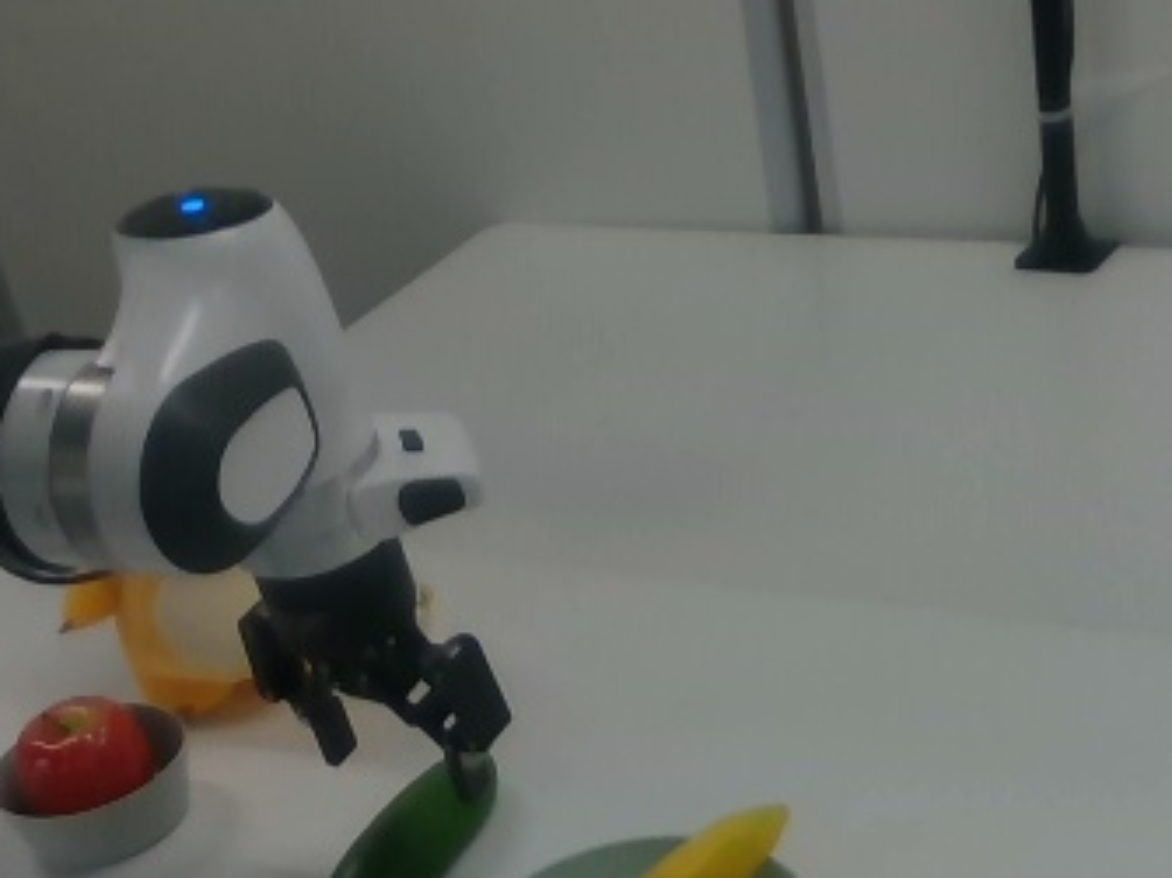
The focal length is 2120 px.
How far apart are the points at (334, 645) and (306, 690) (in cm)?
7.8
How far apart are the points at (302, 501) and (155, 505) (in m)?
0.118
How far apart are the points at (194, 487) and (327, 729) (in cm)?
29.4
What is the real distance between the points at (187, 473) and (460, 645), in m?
0.216
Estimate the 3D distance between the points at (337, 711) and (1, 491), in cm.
29.5
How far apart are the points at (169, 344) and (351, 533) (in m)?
0.148
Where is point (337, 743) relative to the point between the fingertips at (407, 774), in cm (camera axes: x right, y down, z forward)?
-4.0, -1.7, 1.0
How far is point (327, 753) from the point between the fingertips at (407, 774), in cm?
4.7
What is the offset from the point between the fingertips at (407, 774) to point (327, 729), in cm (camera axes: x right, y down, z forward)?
-4.4, -2.5, 0.0
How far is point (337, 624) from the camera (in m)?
1.051
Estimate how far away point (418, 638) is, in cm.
108.8
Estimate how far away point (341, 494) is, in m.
1.007
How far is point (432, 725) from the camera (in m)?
1.102
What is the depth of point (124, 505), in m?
0.887
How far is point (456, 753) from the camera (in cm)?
110.8
